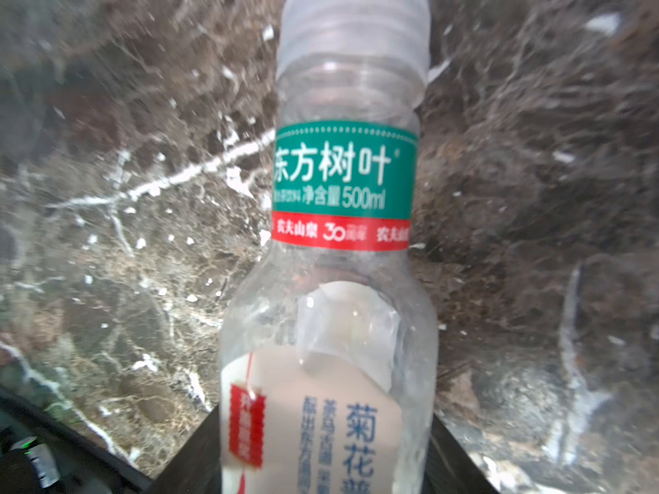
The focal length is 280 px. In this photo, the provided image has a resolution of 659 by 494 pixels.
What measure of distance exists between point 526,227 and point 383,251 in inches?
2.89

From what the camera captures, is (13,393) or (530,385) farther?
(13,393)

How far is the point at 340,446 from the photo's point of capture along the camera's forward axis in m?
0.060

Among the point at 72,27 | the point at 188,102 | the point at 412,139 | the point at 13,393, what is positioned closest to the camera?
the point at 412,139

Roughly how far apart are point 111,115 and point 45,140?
87 millimetres

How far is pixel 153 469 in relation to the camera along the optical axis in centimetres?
19.5

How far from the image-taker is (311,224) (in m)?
0.067

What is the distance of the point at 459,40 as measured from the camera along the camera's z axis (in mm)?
113

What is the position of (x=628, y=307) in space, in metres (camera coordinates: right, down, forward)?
(0.103, 0.019, 0.099)

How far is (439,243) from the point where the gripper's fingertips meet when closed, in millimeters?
79

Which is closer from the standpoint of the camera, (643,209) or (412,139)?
(412,139)

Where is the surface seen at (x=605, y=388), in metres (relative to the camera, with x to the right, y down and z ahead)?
(0.099, 0.048, 0.102)

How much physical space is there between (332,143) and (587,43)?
10.3cm

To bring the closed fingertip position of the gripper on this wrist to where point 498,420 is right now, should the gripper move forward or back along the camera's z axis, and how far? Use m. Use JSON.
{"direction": "forward", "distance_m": 0.022}

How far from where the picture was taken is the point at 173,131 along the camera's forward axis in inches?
6.65

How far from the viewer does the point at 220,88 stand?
155 mm

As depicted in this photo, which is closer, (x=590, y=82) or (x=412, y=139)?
(x=412, y=139)

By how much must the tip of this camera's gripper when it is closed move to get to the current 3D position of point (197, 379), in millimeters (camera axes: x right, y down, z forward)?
(-81, 27, 81)

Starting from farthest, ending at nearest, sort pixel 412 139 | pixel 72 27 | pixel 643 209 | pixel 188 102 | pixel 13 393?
pixel 13 393, pixel 72 27, pixel 188 102, pixel 643 209, pixel 412 139

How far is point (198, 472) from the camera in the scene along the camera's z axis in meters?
0.062

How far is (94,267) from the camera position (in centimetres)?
20.6

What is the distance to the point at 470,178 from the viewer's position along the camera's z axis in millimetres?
114

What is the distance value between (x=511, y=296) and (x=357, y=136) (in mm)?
91

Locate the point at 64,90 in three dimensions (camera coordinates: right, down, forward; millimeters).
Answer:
(-201, -111, 206)

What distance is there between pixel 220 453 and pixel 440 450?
2.18 inches

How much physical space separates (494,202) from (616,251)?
1.60 inches

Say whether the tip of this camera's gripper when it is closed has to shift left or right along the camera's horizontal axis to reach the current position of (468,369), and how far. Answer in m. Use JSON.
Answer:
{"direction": "right", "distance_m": 0.063}
